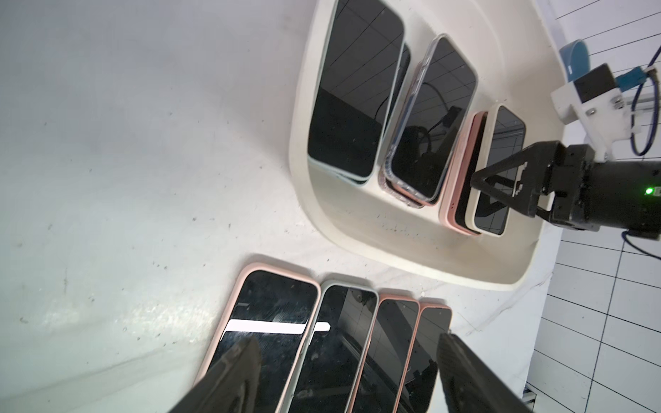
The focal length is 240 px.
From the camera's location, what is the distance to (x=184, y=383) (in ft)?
0.62

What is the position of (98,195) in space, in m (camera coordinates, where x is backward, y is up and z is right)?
(-0.153, 0.006, -0.142)

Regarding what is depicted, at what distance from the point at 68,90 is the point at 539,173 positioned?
0.34 meters

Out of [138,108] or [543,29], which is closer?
[138,108]

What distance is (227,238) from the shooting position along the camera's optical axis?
0.633 feet

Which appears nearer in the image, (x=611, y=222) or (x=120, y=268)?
(x=120, y=268)

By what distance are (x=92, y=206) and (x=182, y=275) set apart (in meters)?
0.07

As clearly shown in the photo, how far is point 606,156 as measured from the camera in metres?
0.21

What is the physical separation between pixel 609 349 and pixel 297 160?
786mm

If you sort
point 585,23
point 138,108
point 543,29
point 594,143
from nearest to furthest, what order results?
point 138,108 → point 594,143 → point 543,29 → point 585,23

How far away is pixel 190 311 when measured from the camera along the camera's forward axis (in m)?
0.19

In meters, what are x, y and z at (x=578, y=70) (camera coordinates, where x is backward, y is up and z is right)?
(-0.427, 0.237, 0.459)

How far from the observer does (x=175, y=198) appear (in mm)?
173

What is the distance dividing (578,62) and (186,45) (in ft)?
2.02

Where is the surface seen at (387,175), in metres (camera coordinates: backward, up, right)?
(-0.236, 0.029, 0.057)

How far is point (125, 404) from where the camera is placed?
0.566ft

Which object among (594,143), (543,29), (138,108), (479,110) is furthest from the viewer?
(479,110)

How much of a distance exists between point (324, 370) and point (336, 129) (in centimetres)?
22.5

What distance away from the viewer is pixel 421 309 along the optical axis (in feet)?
1.04

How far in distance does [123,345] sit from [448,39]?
0.37 m

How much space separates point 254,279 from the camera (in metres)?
0.20

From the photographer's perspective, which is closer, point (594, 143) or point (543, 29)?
point (594, 143)

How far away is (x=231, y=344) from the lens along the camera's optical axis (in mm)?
200
